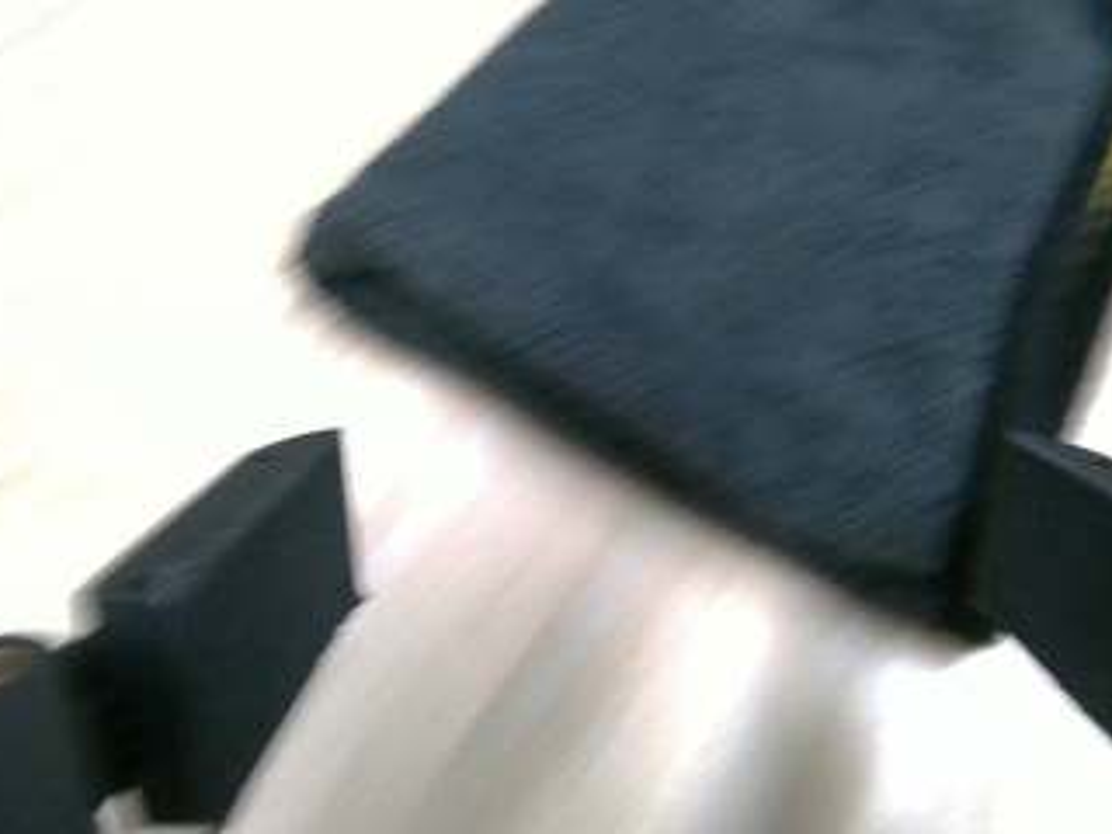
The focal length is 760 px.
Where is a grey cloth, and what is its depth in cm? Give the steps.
Position in the image: (717, 224)
Edges: (463, 81), (1029, 314)
Size in the image = sqrt((1029 - 463)^2 + (314 - 81)^2) = 612 px
Physical size ≈ 13.8 cm
Distance = focal length * physical size / size in the image = 760 * 13.8 / 612 = 17.1 cm
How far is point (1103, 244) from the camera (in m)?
0.168
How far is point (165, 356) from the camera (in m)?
0.161
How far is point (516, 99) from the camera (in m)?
0.181
